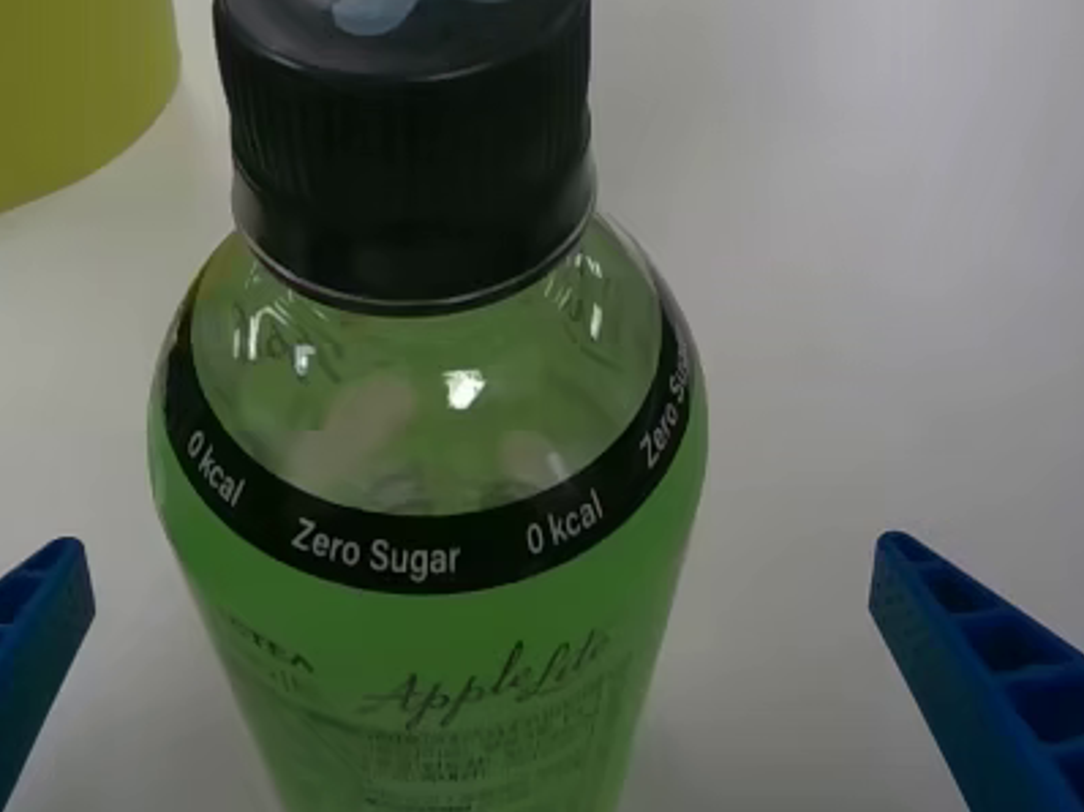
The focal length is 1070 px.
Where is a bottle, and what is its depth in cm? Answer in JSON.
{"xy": [437, 483], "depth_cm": 9.6}
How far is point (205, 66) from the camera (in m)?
0.426
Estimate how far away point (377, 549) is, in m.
0.096
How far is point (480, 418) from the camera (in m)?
0.096
